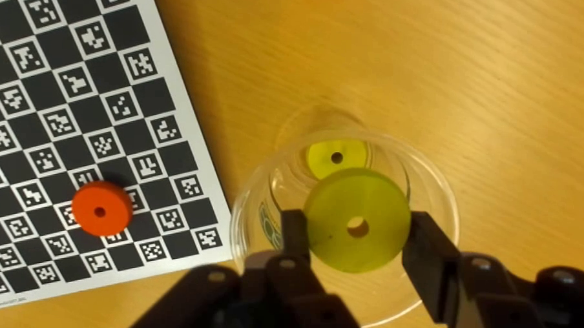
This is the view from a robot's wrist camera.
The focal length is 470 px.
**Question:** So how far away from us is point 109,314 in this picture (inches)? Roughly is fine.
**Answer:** Close to 14 in.

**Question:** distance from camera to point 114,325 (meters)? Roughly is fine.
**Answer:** Estimated at 0.35 m.

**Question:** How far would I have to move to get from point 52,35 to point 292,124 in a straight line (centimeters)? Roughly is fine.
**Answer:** It comes to 14 cm.

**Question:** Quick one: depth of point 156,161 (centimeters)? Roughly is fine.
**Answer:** The camera is 29 cm from point 156,161.

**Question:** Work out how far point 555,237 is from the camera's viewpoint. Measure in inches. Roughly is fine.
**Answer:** It's about 13 in away.

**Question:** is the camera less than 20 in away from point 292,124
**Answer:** Yes

